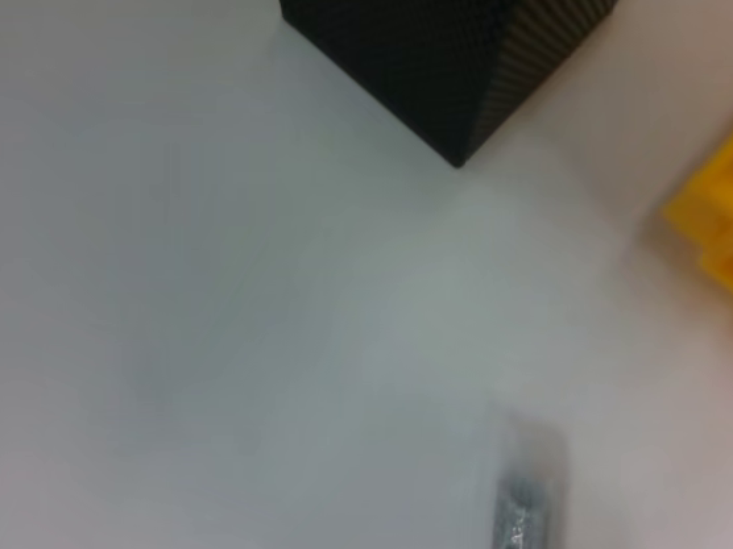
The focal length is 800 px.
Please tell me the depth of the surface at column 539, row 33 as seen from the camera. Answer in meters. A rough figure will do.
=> 0.18 m
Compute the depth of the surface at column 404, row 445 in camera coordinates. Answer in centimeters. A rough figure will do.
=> 21 cm
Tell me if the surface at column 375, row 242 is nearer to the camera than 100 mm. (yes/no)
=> no
